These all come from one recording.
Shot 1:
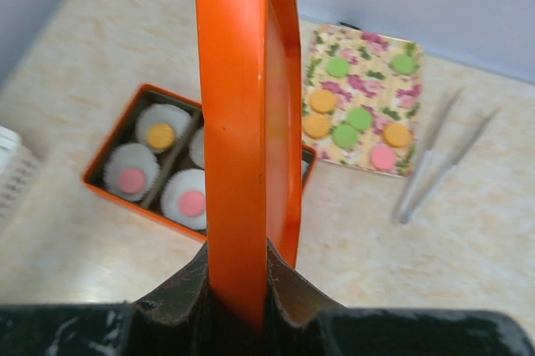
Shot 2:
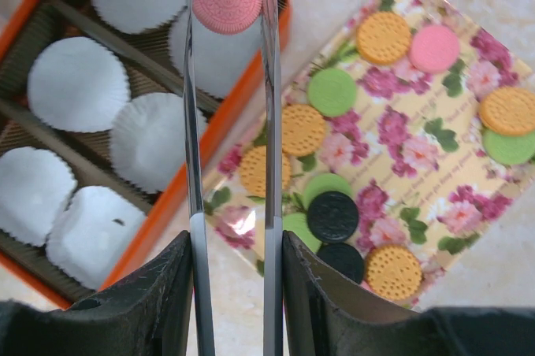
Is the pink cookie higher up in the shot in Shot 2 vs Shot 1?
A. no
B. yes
B
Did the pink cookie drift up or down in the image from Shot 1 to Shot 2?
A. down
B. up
B
